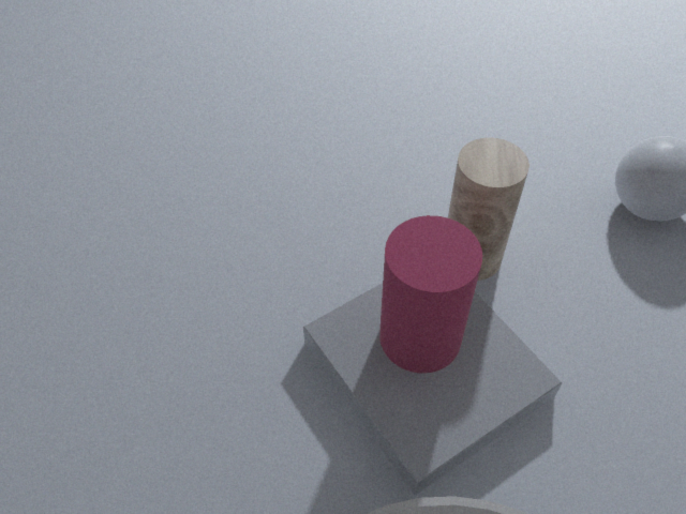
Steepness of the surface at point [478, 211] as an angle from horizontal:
90°
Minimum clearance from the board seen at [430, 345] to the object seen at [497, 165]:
5 millimetres
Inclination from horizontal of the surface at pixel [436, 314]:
90°
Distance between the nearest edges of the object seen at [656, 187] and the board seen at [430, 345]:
98 millimetres
